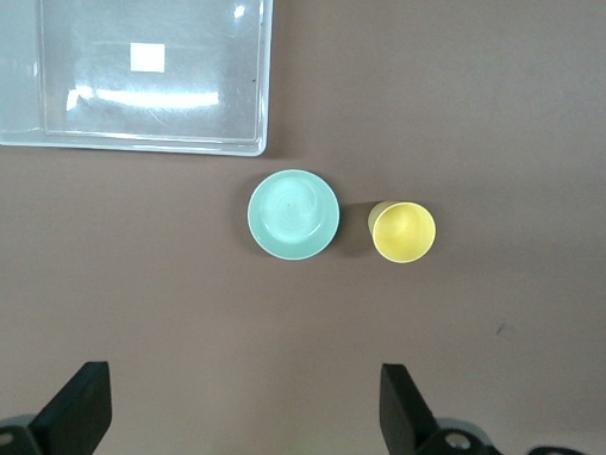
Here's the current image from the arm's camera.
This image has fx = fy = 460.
Dragging the yellow cup to the right in the image: toward the centre or away from the centre? Answer in JSON.

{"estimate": "away from the centre"}

Suppose two copies of the yellow cup slid sideways at the same speed in opposite directions. Which way, left or right, is the one that exits the photo first going? Answer in JSON.

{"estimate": "right"}

